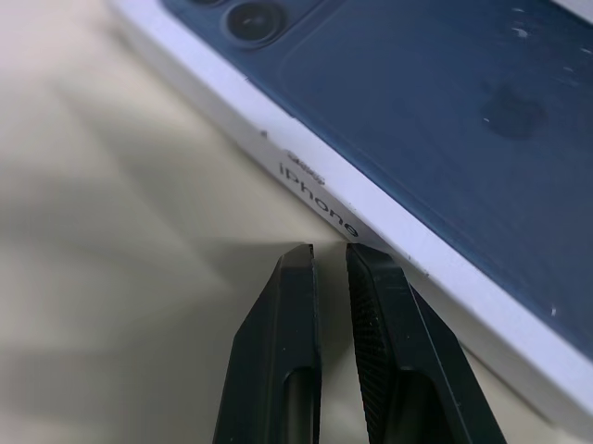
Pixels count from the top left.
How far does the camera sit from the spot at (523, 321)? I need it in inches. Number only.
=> 2.8
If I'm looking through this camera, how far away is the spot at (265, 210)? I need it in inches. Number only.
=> 4.2
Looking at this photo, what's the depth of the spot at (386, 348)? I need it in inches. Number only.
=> 2.4
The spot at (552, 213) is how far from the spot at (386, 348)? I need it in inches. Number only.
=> 2.1
